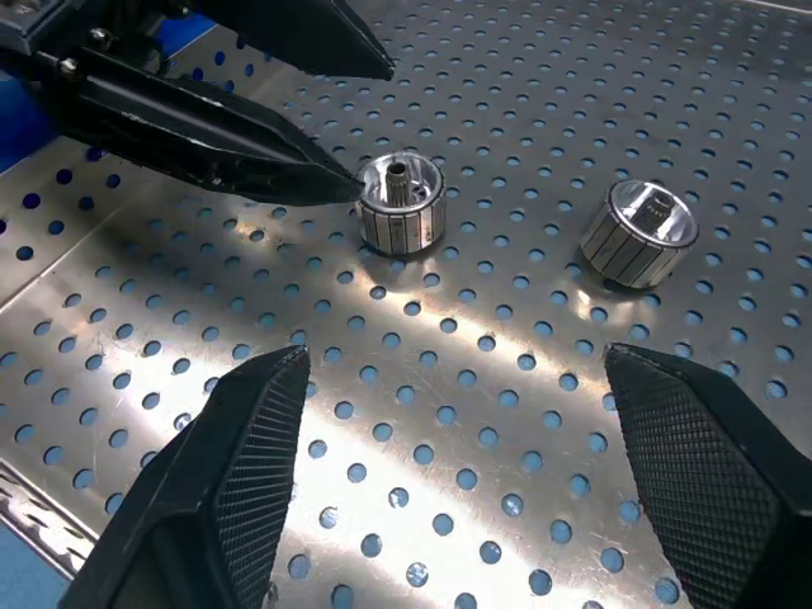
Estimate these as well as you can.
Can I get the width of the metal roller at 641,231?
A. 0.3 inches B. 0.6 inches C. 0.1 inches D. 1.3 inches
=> D
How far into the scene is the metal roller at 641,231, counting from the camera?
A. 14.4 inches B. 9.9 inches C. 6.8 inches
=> C
